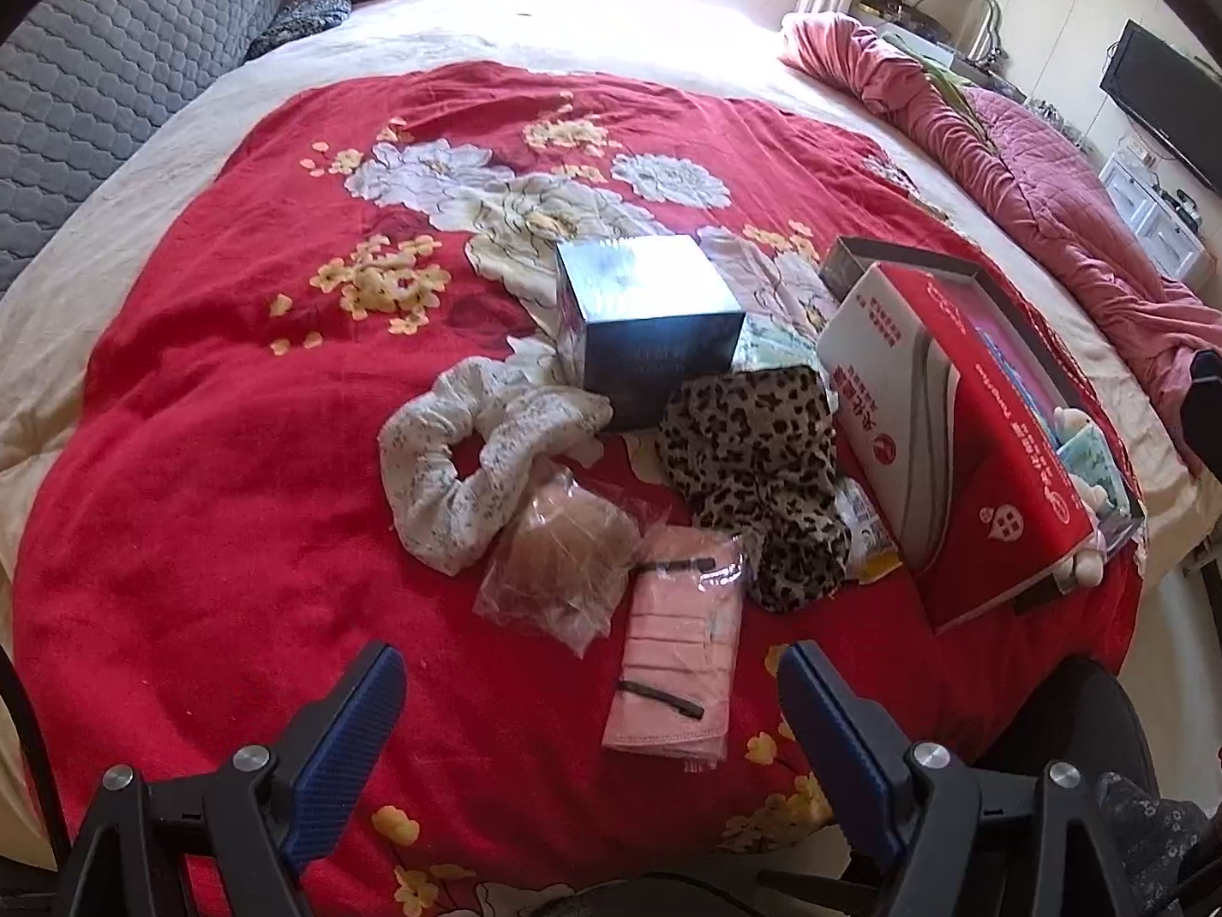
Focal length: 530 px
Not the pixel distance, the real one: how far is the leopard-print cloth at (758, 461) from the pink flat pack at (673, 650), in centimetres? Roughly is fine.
9 centimetres.
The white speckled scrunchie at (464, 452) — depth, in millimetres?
231 millimetres.
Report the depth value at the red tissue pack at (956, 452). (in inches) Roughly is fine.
8 inches.
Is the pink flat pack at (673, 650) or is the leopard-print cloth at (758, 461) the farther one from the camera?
The leopard-print cloth.
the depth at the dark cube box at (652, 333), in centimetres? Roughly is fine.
22 centimetres.
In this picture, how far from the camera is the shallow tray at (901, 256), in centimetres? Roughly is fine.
37 centimetres.
